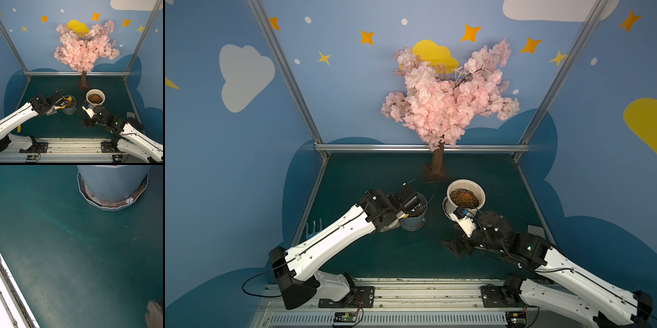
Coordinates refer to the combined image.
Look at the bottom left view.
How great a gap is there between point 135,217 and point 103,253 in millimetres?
89

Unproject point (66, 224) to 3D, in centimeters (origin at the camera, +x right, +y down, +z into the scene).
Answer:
(-3.0, -4.3, 33.3)

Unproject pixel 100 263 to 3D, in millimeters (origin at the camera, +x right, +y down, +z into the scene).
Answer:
(33, 26, 307)

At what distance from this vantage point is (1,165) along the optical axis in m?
0.396

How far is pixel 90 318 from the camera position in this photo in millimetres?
290

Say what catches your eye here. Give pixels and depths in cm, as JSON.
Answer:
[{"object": "blue pot", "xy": [115, 180], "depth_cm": 23.2}, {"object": "bench", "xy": [63, 259], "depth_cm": 31.8}]

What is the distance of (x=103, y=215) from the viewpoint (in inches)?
12.89

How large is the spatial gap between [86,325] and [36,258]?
139mm

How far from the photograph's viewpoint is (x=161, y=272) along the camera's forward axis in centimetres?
29.2

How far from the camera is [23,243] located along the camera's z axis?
0.336 meters

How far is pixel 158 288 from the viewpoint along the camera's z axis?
0.288 m

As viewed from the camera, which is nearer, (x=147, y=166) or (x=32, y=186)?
(x=147, y=166)

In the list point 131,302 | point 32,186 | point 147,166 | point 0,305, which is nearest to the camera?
point 147,166

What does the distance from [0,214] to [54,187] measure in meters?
0.137

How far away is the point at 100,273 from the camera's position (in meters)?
0.304

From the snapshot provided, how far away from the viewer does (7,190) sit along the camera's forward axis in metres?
0.374

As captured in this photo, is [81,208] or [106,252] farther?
[81,208]

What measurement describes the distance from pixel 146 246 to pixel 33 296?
0.709 feet
